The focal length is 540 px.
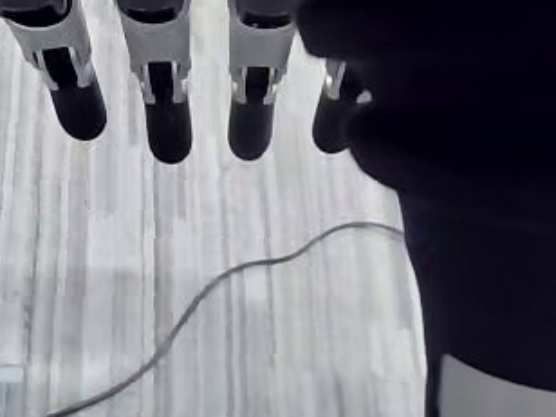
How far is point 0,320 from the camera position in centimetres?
56.1

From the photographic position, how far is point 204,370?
655 millimetres

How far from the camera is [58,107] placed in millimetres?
162

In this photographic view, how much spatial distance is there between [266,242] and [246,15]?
2.097ft

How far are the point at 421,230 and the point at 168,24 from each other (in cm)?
9.0

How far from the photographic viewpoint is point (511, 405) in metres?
0.088

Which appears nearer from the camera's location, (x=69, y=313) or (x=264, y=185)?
(x=69, y=313)

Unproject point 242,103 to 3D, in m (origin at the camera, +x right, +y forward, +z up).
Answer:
(-0.011, 0.171, 0.033)

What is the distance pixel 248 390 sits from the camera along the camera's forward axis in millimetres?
676

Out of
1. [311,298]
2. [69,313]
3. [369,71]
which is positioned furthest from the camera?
[311,298]

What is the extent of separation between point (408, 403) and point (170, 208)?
1.481 feet

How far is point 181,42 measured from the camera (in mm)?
146

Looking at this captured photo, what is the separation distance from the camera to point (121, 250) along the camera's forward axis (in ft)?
2.134

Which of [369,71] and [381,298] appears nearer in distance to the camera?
[369,71]

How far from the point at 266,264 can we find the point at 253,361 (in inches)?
5.21

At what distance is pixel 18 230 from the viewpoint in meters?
0.600

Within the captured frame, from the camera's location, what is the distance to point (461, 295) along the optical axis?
2.89 inches

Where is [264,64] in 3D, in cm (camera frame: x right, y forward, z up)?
(-0.4, 14.8, 3.9)

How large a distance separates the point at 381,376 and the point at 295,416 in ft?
0.521

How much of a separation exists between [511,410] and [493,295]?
1.21 inches

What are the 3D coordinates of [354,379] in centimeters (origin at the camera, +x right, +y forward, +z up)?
(10.8, 76.1, -24.4)

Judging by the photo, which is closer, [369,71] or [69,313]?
[369,71]

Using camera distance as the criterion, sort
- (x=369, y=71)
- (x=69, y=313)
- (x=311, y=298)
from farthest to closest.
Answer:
(x=311, y=298) → (x=69, y=313) → (x=369, y=71)
